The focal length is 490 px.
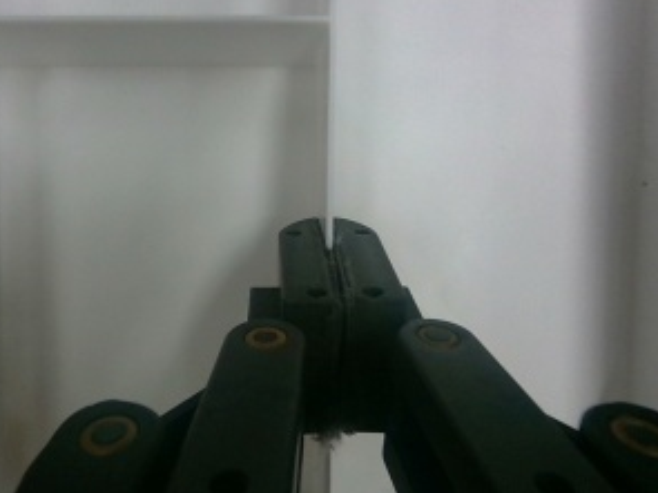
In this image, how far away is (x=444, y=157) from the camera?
0.17 metres

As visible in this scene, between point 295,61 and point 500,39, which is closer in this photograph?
point 295,61

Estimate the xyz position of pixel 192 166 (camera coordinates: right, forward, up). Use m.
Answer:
(-0.045, 0.157, 0.027)

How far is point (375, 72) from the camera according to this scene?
169 millimetres

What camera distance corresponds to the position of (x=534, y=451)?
56 mm

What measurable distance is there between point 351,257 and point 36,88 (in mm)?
122

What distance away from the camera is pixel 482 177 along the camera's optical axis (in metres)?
0.18

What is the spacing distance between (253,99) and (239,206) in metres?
0.04

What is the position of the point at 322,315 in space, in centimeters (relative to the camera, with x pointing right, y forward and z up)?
(-0.1, 8.3, -1.2)

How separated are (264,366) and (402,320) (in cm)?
2.8

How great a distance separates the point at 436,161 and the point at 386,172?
18 mm

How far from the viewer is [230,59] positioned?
146mm

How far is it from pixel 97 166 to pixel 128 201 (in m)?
0.02

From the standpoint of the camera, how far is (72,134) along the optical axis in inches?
5.94

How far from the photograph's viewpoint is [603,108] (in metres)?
0.18

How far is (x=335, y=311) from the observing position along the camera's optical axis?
0.08 meters

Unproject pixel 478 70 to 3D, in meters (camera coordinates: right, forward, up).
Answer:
(0.051, 0.174, 0.061)

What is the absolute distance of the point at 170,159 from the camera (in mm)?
156

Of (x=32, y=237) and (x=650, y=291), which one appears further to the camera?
(x=650, y=291)

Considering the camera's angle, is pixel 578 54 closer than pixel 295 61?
No

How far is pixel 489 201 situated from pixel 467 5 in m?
0.07
